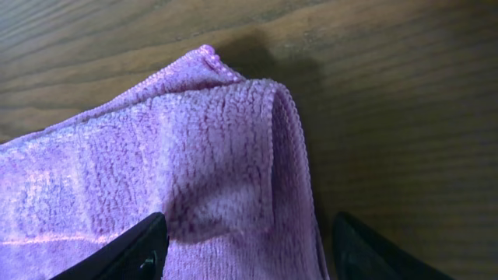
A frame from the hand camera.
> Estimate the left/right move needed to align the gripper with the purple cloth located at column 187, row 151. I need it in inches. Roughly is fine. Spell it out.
left: one inch
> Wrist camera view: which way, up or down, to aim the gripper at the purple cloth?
up
